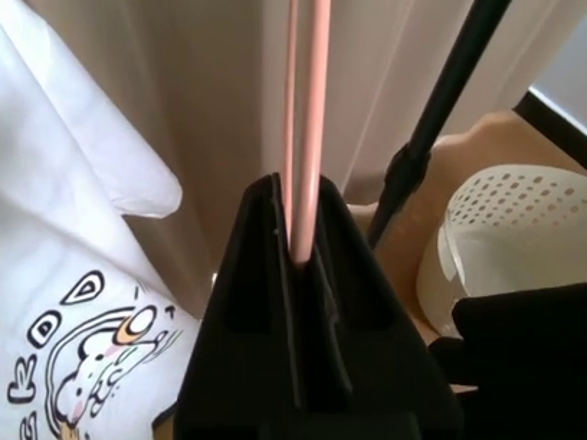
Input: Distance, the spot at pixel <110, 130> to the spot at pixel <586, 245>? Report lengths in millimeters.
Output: roughly 1105 mm
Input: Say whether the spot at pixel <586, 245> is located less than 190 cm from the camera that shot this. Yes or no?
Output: Yes.
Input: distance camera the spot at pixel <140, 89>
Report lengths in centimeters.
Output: Its depth is about 52 cm.
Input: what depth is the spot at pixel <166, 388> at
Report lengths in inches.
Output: The spot at pixel <166, 388> sits about 26 in away.
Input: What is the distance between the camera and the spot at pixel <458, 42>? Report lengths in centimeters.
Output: The camera is 31 cm from the spot at pixel <458, 42>.
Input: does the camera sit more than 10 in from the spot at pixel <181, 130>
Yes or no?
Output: Yes.
